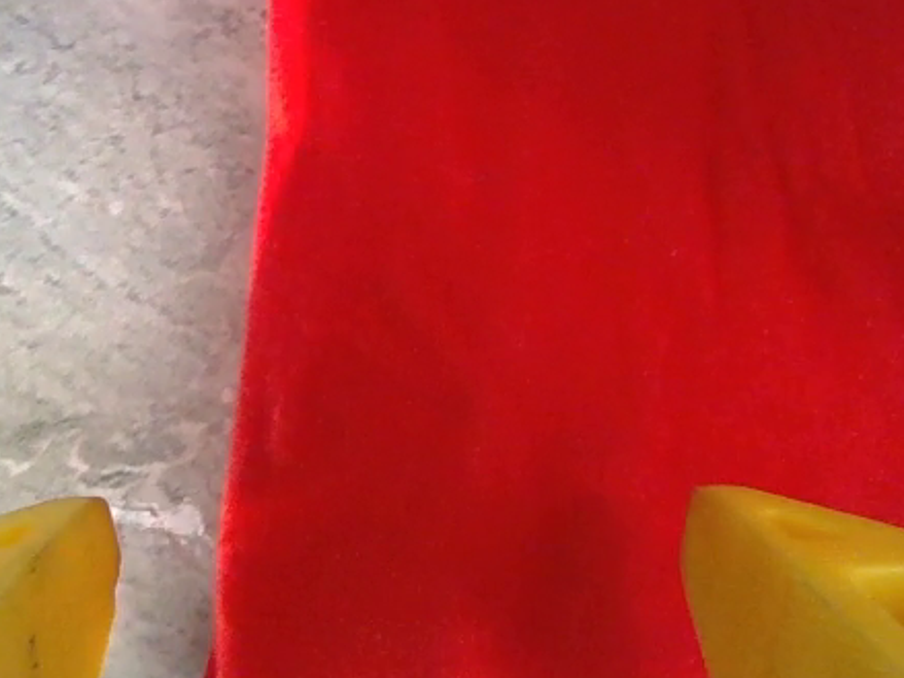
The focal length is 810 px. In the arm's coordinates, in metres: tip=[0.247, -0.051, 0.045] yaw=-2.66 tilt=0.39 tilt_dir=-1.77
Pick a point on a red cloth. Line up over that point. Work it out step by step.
Red cloth: at (649, 198)
Where the gripper would land: (346, 443)
Error right in the image ~ 0.048 m
Error up in the image ~ 0.035 m
Image right, in the arm's axes = (cos(yaw), sin(yaw)) = (cos(-2.66), sin(-2.66)) = (-0.886, -0.463)
Image up, in the arm's axes = (-sin(yaw), cos(yaw)) = (0.463, -0.886)
Move = error right * image right + error up * image up = 0.048 * (-0.886, -0.463) + 0.035 * (0.463, -0.886) = (-0.026, -0.053) m
New position = tip + move = (0.247, -0.051) + (-0.026, -0.053) = (0.221, -0.104) m
Distance to move = sqrt((-0.026)**2 + (-0.053)**2) = 0.059 m
Lined up already (within 0.02 m)? 0.059 >= 0.02, so no
